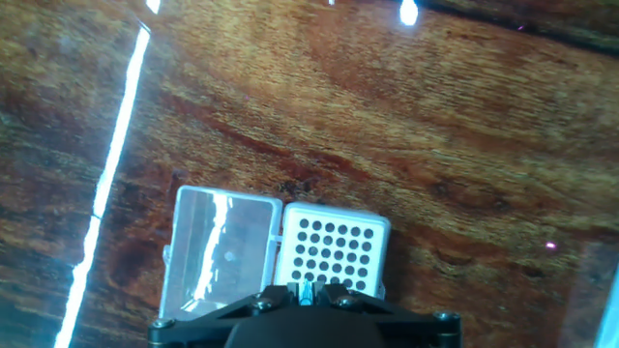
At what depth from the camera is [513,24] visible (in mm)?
401

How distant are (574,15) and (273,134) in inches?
11.66

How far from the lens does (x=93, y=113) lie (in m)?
0.413

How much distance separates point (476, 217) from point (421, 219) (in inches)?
1.98

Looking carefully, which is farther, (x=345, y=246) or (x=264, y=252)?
(x=264, y=252)

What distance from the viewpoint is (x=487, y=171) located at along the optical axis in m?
0.404

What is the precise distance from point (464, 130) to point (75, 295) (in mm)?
397

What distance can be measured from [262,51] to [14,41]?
23.6 centimetres

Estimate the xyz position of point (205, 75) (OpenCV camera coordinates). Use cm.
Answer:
(-10.0, -8.8, 40.9)

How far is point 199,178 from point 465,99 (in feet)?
0.846

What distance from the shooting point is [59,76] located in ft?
1.353

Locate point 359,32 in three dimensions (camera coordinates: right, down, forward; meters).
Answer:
(0.043, -0.127, 0.405)

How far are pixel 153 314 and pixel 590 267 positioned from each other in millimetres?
409

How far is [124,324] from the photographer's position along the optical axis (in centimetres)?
41.7

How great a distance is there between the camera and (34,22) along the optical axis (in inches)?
16.22

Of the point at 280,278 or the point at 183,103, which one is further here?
the point at 183,103

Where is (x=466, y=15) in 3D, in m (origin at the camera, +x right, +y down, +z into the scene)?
(0.141, -0.141, 0.402)

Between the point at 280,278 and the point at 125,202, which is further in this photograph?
the point at 125,202

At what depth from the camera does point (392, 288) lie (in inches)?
16.11

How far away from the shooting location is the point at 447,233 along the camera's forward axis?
406 mm

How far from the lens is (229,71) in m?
0.409
